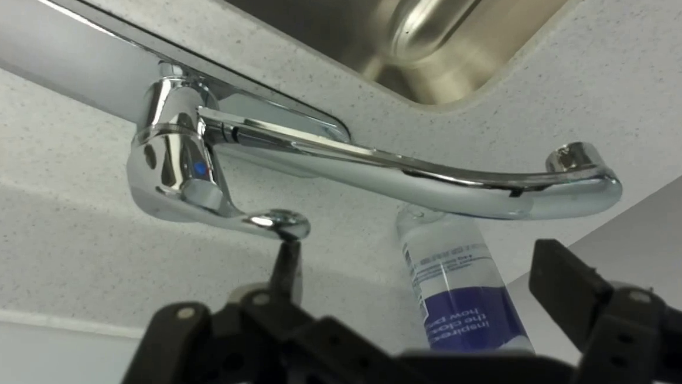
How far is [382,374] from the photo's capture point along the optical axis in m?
0.080

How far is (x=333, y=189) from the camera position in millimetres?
375

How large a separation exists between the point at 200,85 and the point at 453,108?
0.184 m

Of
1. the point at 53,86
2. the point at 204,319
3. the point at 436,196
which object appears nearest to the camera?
the point at 204,319

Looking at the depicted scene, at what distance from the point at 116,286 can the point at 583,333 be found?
12.13 inches

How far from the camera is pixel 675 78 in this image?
13.17 inches

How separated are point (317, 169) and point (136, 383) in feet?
0.505

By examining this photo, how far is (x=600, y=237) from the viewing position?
500 mm

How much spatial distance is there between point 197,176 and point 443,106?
0.656 ft

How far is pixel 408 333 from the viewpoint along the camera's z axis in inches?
18.51

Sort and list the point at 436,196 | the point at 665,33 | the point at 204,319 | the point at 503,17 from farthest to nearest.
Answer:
1. the point at 503,17
2. the point at 665,33
3. the point at 436,196
4. the point at 204,319

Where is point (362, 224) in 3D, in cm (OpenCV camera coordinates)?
(2.1, 3.1, 41.7)

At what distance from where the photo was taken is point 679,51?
0.317 metres

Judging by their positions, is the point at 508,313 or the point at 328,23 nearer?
the point at 508,313

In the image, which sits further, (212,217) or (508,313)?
(508,313)

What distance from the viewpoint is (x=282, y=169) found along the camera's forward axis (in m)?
0.335

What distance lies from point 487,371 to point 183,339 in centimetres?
6.7

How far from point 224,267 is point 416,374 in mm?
332

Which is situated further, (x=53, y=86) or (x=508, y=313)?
(x=508, y=313)

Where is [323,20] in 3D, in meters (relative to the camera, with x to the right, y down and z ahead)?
(-0.016, -0.161, 0.406)

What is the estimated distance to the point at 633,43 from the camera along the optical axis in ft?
1.005

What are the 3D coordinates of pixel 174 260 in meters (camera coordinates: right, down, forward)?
(-0.141, 0.058, 0.361)

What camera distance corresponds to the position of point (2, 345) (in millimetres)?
266
